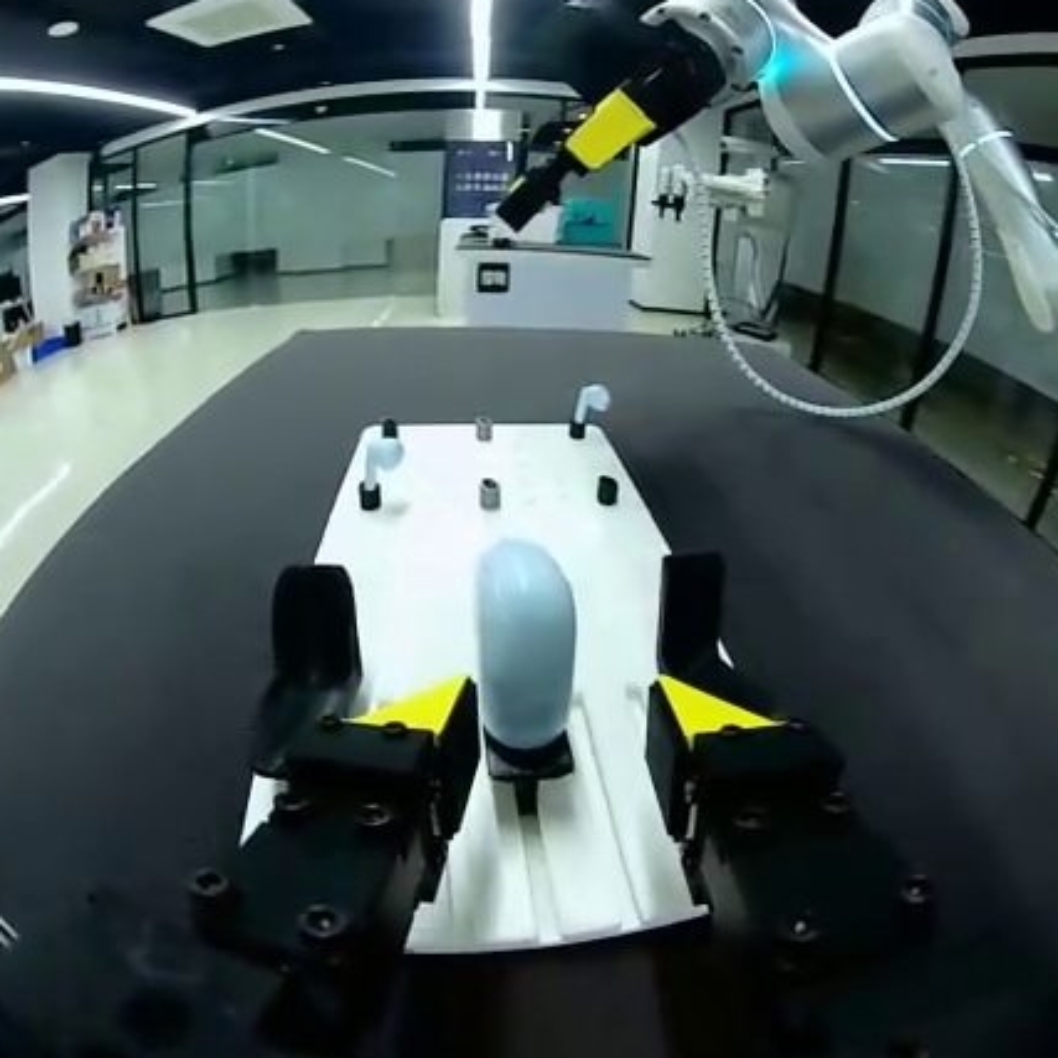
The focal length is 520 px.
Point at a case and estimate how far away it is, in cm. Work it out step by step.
Location: (526, 630)
Opposite edges: (479, 659), (573, 659)
Apparent size = 573 - 479 = 94 px
True size ≈ 2.0 cm
Distance from the camera = focal length * true size / apparent size = 520 * 2.0 / 94 = 11.1 cm
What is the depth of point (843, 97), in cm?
27.2
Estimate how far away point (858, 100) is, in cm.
26.7
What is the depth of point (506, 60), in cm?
335.2
